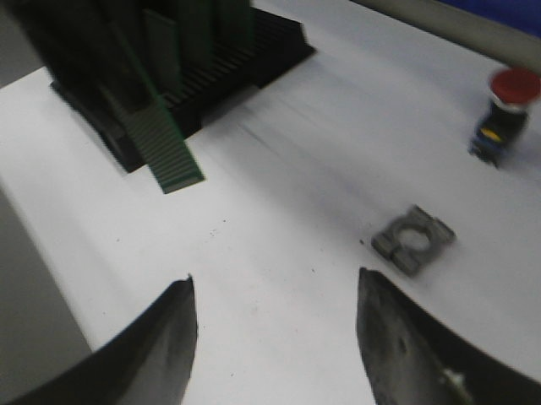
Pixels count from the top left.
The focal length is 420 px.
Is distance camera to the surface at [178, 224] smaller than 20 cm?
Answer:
No.
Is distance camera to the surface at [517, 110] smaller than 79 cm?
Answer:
Yes.
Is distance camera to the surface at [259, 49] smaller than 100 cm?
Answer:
Yes.
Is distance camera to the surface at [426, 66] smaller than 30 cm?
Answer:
No.
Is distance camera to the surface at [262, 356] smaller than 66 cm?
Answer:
Yes.
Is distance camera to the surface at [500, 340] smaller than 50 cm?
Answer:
Yes.
